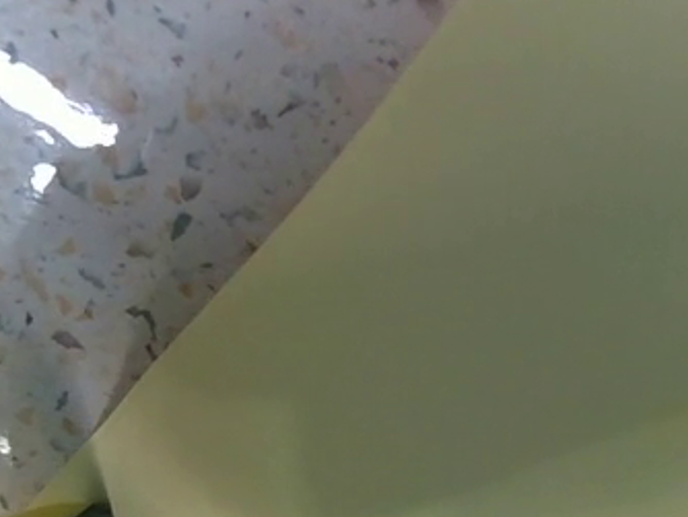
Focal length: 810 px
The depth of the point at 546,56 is 2.7 inches.
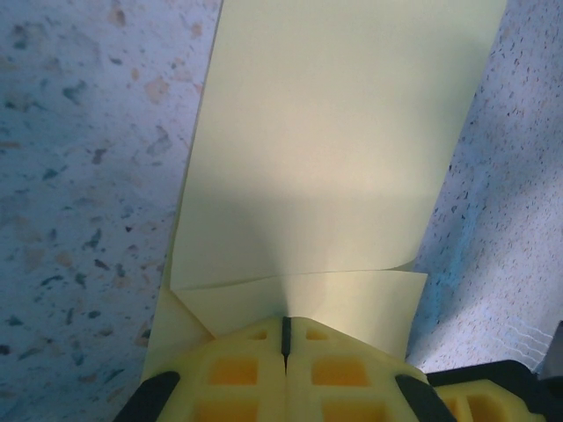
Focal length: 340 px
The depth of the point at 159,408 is 2.1 inches.
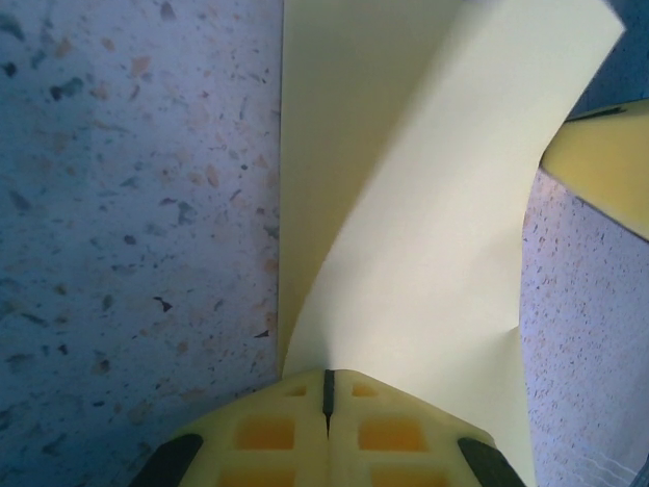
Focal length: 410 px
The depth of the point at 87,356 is 2.4 inches.
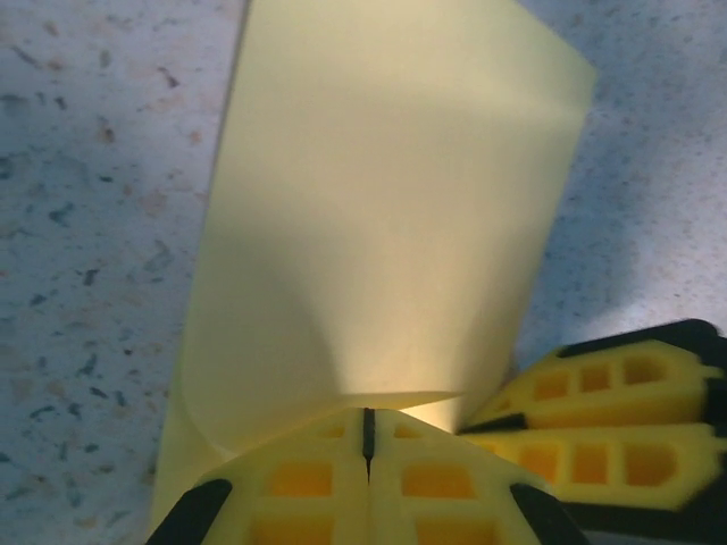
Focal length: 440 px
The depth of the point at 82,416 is 2.7 inches.
